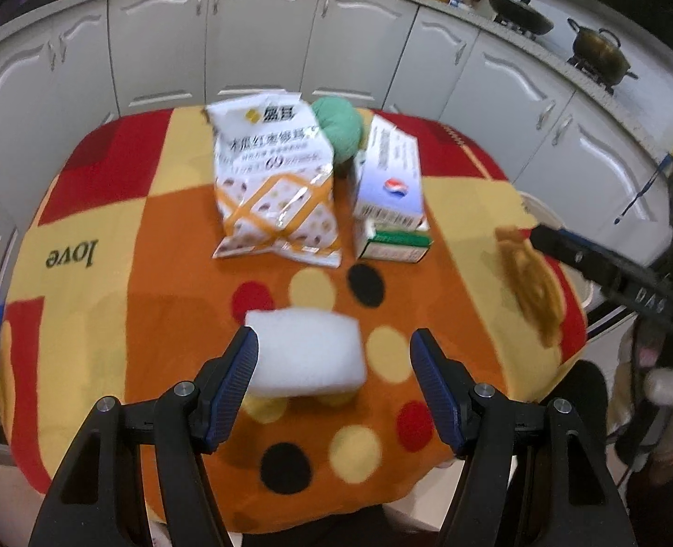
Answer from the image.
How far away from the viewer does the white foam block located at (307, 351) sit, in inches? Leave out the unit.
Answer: 5.2
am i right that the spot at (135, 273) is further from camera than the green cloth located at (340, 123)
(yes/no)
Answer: No
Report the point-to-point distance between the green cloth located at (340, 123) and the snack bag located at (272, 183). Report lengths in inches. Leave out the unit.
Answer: 3.0
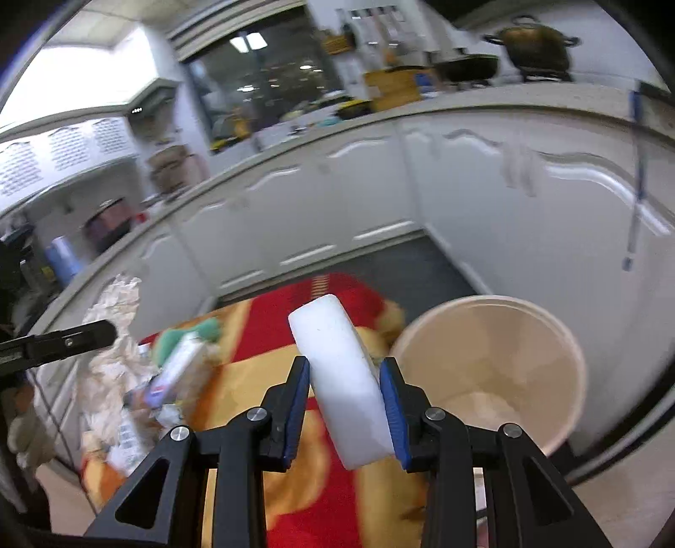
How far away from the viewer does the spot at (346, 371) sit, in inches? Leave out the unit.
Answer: 4.5
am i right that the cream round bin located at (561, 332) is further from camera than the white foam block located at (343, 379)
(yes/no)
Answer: Yes
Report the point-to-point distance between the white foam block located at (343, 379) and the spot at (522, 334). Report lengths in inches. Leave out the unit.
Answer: 14.4
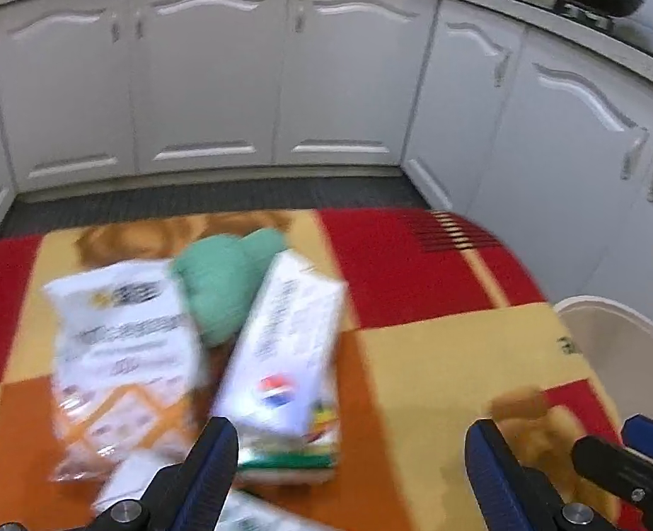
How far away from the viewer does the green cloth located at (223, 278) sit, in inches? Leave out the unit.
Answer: 9.6
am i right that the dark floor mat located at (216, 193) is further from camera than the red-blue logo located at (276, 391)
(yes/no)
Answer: Yes
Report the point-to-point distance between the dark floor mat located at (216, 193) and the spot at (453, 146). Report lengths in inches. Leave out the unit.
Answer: 29.9
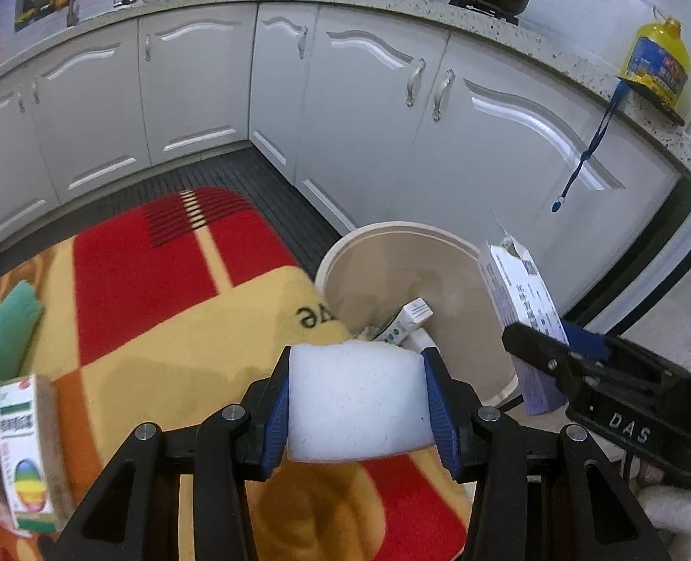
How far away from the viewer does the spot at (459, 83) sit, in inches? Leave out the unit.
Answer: 17.1
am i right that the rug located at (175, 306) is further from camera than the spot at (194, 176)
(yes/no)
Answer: No
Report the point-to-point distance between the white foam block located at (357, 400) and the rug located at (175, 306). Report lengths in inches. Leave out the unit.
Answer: 6.6
